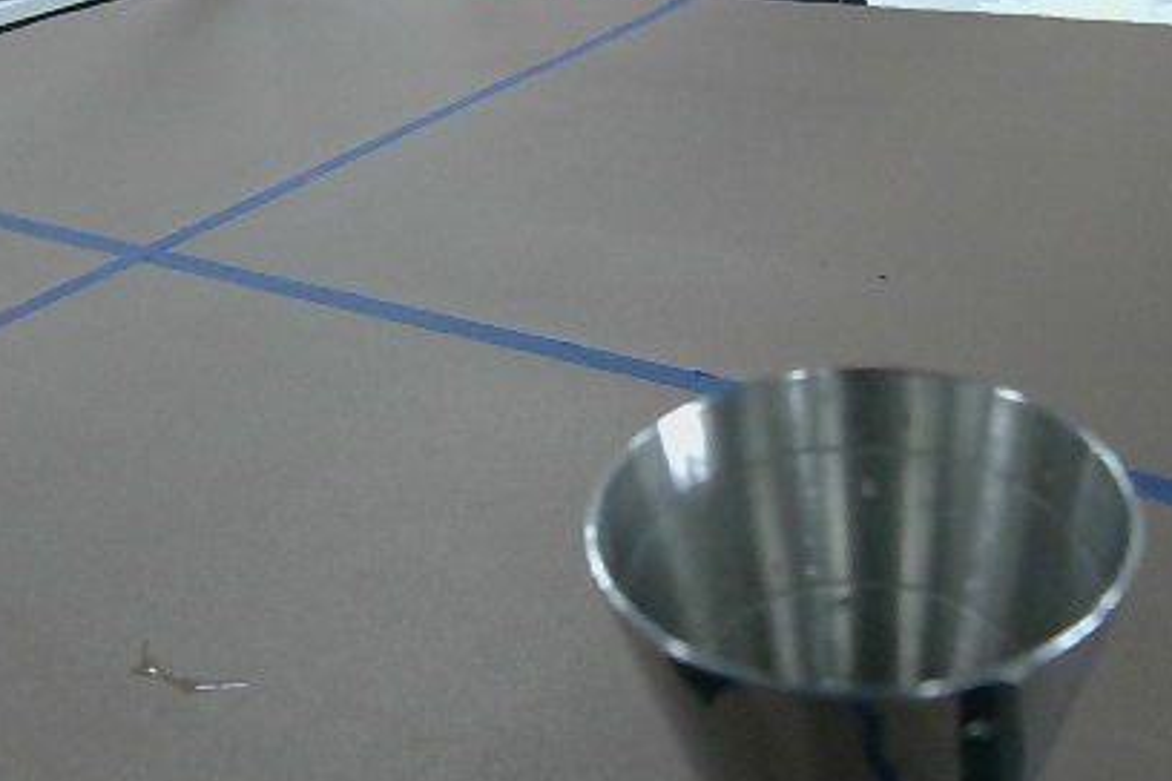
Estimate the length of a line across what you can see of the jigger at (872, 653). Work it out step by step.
Real size ≈ 4.3 cm
Edge pixels: (588, 517), (1052, 739)
Size in the image = √((1052 - 588)² + (739 - 517)²) = 514 px
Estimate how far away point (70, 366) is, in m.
0.41
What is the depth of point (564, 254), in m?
0.46
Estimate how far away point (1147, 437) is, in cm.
33.2
